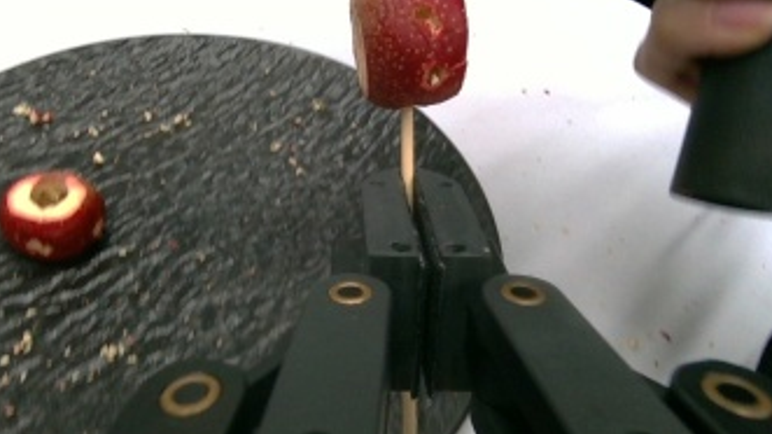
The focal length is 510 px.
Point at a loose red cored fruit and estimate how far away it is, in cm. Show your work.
Position in the image: (52, 213)
Edge pixels: (52, 171), (52, 260)
Span in the image = 260 - 171 = 89 px
True span: about 2.8 cm
Distance = focal length * true span / span in the image = 510 * 2.8 / 89 = 16.0 cm
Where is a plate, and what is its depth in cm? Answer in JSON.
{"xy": [152, 255], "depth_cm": 17.0}
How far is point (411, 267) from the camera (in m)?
0.078
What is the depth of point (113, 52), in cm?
22.0
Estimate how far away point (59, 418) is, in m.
0.128
